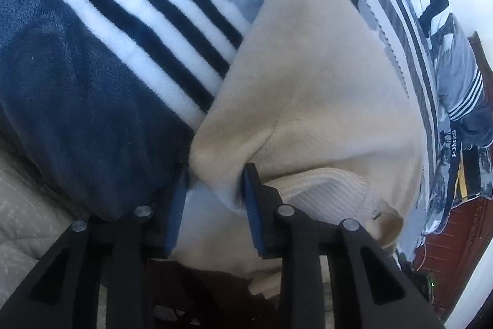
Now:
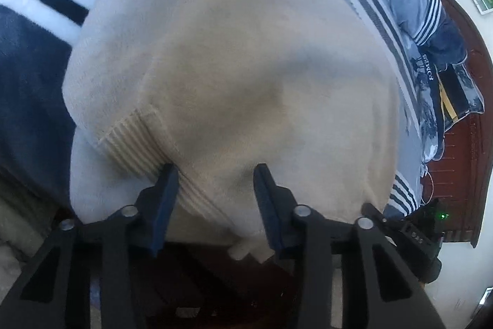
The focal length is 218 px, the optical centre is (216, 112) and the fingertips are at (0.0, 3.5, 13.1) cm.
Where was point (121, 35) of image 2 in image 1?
[235, 127]
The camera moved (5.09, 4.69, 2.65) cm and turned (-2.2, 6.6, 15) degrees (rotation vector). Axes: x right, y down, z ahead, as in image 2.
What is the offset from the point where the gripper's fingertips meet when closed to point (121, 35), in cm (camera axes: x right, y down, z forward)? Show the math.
In image 1: (235, 127)
Lens distortion: too large to triangulate
Depth: about 11.3 cm
Right of the camera: about -5.5 cm
Down from the camera: about -4.5 cm
Offset = (right, down, depth) - fingertips = (-5.5, -4.5, 11.3) - (0.0, 3.5, 13.1) = (-5.5, -8.0, -1.8) cm
If I closed now, would that point be between the fingertips? no
